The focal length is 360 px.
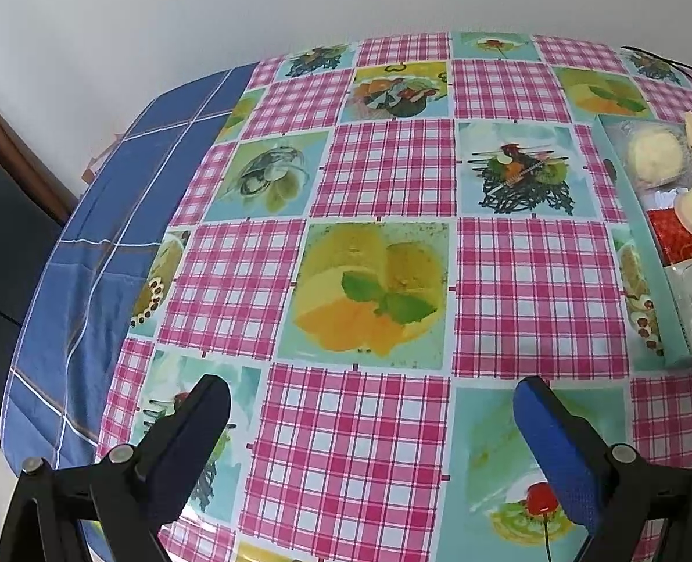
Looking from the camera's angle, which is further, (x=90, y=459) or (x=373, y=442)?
(x=90, y=459)

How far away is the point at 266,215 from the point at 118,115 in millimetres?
682

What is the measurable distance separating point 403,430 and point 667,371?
0.184 meters

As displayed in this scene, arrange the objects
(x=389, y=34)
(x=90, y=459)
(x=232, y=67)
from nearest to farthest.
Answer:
(x=90, y=459), (x=389, y=34), (x=232, y=67)

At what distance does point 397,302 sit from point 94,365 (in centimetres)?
30.1

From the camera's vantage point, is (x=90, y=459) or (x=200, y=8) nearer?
(x=90, y=459)

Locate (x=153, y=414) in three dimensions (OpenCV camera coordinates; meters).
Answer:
(-0.158, 0.107, 0.246)

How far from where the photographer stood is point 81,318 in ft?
1.061

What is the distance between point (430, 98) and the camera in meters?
0.334

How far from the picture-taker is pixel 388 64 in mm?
387

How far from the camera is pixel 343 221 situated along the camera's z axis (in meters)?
0.285

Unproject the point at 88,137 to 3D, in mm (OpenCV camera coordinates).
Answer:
(-710, -384, 727)

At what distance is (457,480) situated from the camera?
17.1 cm

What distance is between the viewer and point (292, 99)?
0.402 m

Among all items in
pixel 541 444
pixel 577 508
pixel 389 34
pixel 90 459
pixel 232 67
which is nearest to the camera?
pixel 577 508

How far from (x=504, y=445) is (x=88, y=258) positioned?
48.4 centimetres

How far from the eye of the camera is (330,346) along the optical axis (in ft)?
0.778

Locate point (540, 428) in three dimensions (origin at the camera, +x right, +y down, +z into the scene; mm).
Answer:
(55, 43, 85)

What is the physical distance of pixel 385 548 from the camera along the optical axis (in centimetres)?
16.0

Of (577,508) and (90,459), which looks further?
(90,459)

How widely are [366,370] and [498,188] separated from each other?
0.177 metres

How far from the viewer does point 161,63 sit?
0.537 meters

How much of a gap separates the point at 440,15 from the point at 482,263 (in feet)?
1.269
